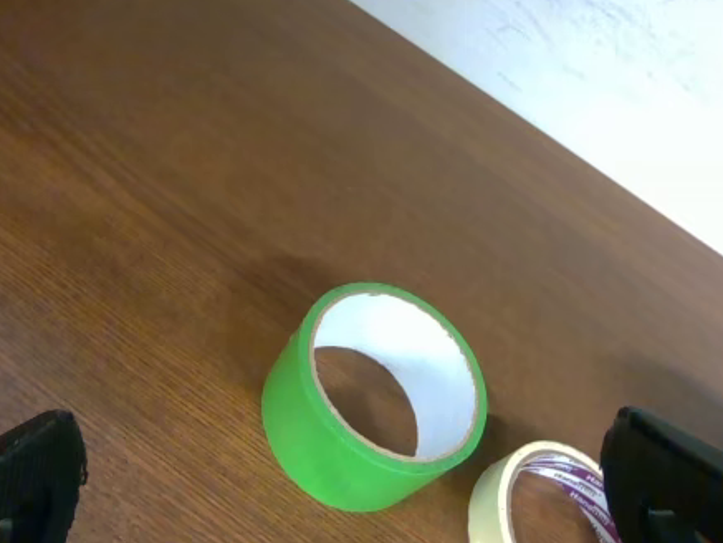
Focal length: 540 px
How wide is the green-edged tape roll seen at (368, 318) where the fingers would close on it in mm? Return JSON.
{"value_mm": 96}
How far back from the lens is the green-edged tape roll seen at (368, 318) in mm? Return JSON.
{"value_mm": 262}
